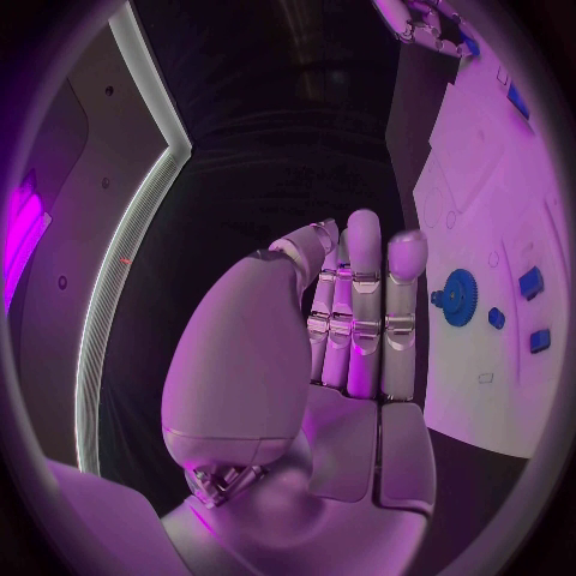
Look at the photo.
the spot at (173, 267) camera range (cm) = 79.3
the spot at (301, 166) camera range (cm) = 89.5
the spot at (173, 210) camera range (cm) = 99.2
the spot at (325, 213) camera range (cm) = 75.1
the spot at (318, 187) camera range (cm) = 81.4
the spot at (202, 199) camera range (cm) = 95.9
